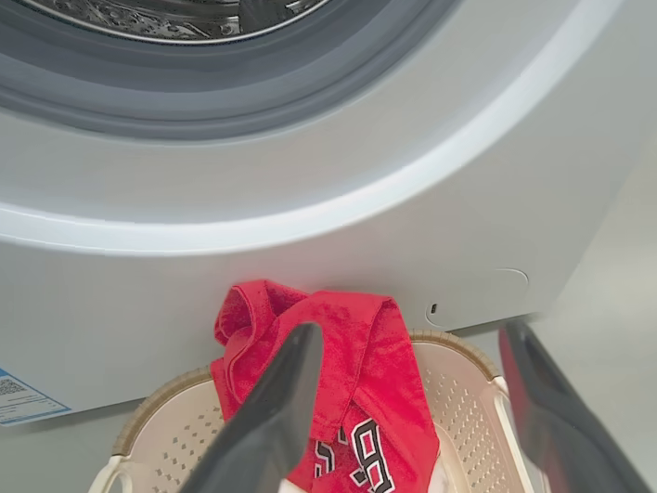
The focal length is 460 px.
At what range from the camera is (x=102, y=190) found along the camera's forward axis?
294 mm

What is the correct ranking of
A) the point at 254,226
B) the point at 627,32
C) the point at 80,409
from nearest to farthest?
the point at 627,32, the point at 254,226, the point at 80,409

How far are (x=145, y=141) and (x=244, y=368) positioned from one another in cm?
16.1

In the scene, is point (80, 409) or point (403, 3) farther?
point (80, 409)

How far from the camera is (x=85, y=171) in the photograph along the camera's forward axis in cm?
28.7

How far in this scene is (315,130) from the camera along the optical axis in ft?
0.935

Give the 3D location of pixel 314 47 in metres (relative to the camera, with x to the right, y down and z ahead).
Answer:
(-0.007, -0.103, 0.247)

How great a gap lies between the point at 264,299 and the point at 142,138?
125 millimetres

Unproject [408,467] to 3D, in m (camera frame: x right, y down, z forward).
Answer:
(0.056, 0.157, 0.305)

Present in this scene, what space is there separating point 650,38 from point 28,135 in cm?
34.5

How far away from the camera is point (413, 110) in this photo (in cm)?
27.4

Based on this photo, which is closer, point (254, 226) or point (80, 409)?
point (254, 226)

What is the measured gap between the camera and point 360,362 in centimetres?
32.5

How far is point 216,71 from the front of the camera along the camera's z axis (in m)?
0.252

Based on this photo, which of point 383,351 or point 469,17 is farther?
point 383,351

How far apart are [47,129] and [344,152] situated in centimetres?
16.2

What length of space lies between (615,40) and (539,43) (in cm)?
4.2

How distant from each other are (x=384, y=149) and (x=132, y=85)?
0.462ft

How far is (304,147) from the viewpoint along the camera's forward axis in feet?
0.955

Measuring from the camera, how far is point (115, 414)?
45.1 cm

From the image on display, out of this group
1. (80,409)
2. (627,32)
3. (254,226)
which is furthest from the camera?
(80,409)

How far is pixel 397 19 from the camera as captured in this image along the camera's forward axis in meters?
0.238

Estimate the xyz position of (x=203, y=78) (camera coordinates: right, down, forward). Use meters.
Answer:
(-0.064, -0.087, 0.255)
